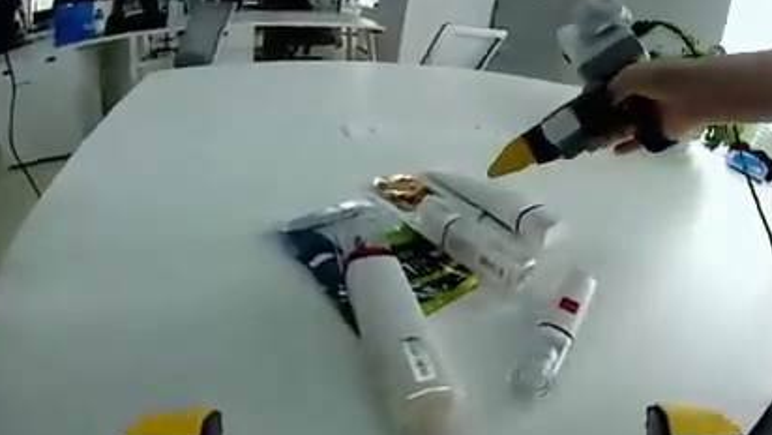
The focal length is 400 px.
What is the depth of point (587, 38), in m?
0.30
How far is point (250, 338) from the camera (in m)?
0.24
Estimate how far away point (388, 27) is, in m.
2.75
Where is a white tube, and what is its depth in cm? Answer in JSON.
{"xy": [416, 392], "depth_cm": 19.6}
